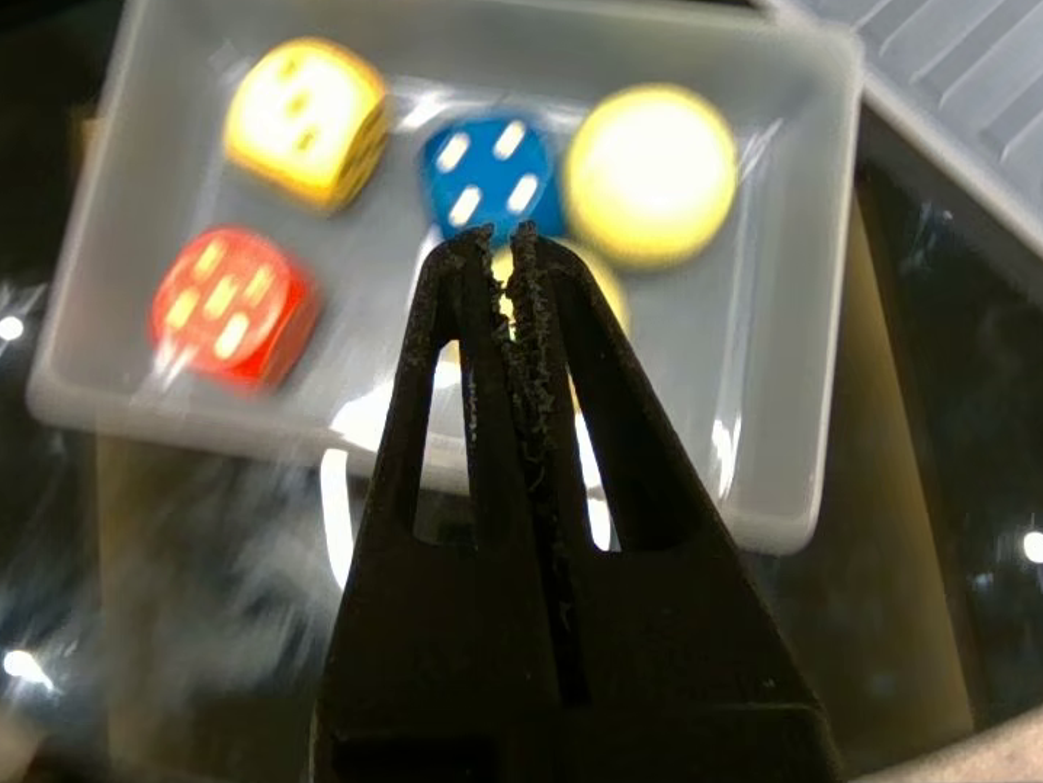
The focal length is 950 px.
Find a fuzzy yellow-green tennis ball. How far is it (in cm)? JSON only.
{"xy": [650, 163], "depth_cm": 33.3}
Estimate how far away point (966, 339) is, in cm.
37.6
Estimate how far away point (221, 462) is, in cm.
39.1
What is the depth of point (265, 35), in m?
0.388
